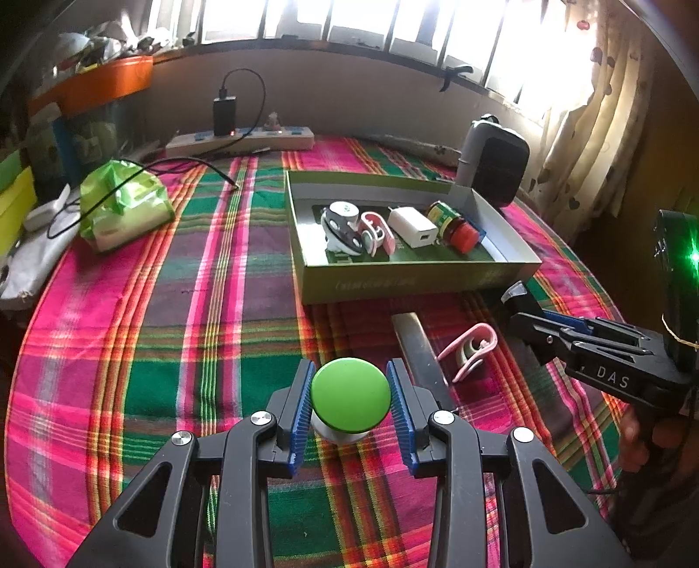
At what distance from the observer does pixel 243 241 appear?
215 mm

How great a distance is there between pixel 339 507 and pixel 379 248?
0.651 feet

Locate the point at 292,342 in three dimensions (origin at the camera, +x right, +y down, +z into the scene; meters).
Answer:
(-0.034, 0.028, 0.160)

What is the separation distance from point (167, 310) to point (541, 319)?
10.21 inches

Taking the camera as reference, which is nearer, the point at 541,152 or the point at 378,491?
the point at 378,491

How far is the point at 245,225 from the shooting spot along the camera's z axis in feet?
0.749

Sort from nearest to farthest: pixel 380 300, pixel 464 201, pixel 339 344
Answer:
pixel 339 344, pixel 380 300, pixel 464 201

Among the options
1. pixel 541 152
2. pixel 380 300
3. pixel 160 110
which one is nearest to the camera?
pixel 380 300

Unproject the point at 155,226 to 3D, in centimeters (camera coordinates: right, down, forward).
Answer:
(-19.0, -6.9, 20.9)

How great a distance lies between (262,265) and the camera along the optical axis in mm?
200

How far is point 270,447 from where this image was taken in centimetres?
6.8

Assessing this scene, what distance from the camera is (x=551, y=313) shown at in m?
0.170

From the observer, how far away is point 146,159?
32.8 cm

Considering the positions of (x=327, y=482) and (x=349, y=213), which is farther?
(x=349, y=213)

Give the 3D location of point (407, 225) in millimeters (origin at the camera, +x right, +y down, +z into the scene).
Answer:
(54, -66, 240)

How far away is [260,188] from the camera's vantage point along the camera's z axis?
0.911 feet

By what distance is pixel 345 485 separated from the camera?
0.109 m

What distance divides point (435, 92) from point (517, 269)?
53.5 cm

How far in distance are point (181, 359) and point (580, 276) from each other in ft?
1.645

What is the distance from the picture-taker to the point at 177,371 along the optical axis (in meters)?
0.131

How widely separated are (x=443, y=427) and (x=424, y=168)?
47.9 cm

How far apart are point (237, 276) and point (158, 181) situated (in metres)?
0.177

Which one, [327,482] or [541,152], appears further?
[541,152]
